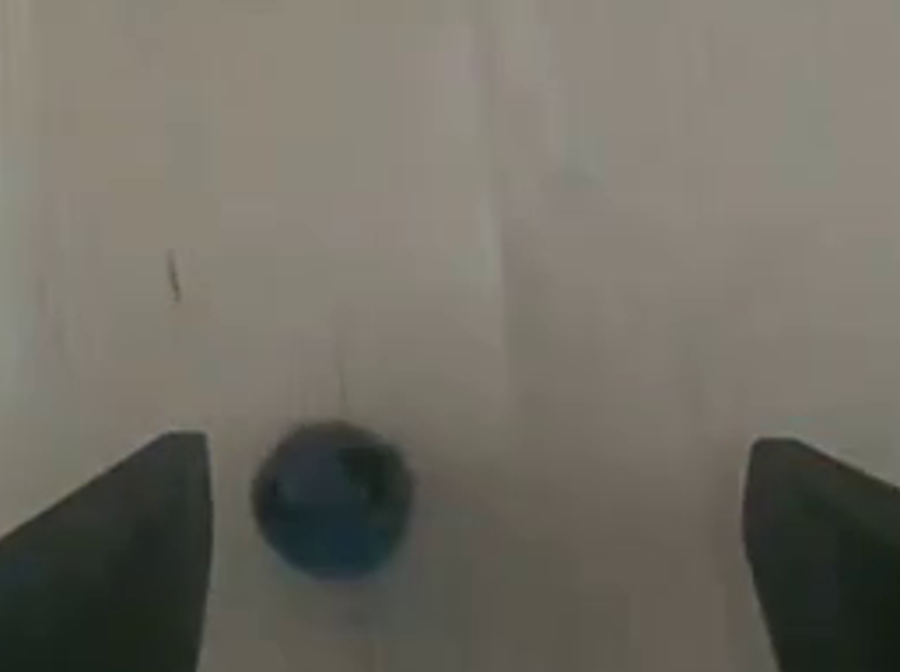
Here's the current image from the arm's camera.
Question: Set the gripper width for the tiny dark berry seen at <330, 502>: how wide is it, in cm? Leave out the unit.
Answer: 1.6

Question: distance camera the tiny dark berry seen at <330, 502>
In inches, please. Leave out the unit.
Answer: 4.4

